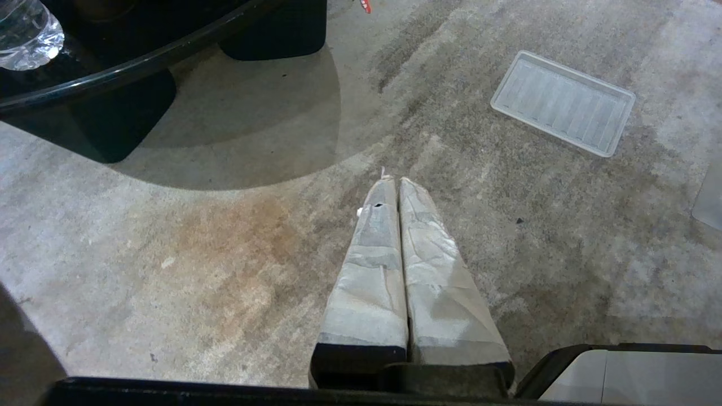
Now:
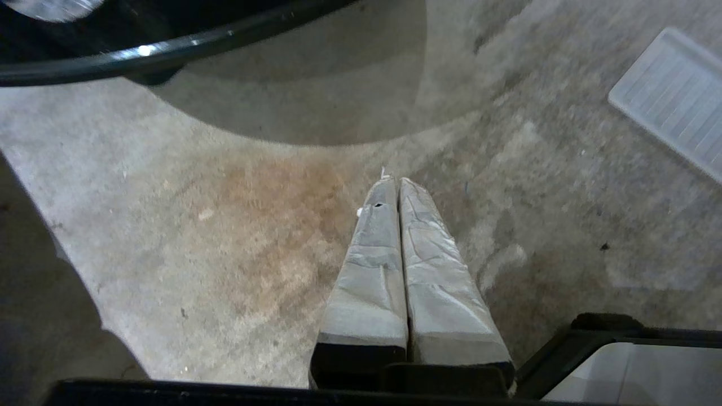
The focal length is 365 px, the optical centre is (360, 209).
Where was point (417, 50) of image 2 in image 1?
[333, 98]
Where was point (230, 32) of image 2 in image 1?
[147, 57]
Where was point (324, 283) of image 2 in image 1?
[282, 302]
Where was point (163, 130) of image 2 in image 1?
[124, 198]
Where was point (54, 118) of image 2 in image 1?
[22, 206]
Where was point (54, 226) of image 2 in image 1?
[22, 302]
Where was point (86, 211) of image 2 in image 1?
[53, 281]
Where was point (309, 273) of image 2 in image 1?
[268, 295]
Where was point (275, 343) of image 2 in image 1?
[243, 367]
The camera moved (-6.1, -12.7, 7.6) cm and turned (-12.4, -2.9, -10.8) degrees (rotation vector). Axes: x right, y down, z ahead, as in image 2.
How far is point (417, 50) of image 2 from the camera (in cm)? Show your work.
In image 1: (333, 98)
Lens distortion: small
Without the rotation = (333, 98) rotated by (12.4, 2.9, 10.8) degrees = (381, 3)
Parallax in y = 3 - 50 = -47 px
Pixels from centre = 3 - 209 = -206 px
Depth = (focal length * move down - pixels from centre * move ahead) / parallax = (365 * (-12.7) - (-206) * 7.6) / (-47) = (-4635.5 - (-1565.6)) / (-47) = -3069.9 / (-47) = 65.3 cm
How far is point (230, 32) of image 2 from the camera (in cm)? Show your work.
In image 1: (147, 57)
Lens distortion: small
Without the rotation = (147, 57) rotated by (12.4, 2.9, 10.8) degrees = (187, -82)
Parallax in y = -82 - 32 = -114 px
Pixels from centre = -82 - 209 = -291 px
Depth = (focal length * move down - pixels from centre * move ahead) / parallax = (365 * (-12.7) - (-291) * 7.6) / (-114) = (-4635.5 - (-2211.6)) / (-114) = -2423.9 / (-114) = 21.3 cm
